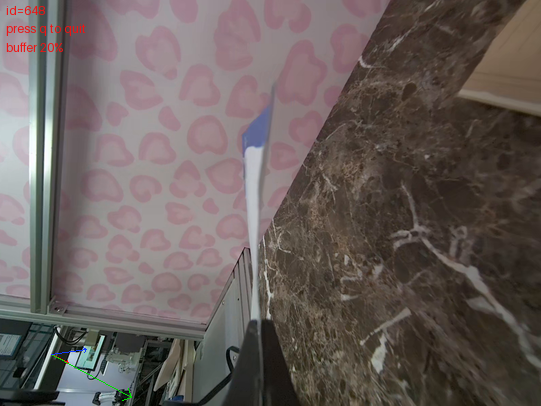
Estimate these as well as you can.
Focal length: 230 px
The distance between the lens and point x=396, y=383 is 17.1 cm.
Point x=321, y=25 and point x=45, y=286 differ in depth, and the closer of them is point x=321, y=25.
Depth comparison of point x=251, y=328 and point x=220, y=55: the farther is point x=220, y=55.
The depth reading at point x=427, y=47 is 23.4 cm.
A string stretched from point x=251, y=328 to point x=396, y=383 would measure 15.2 cm.
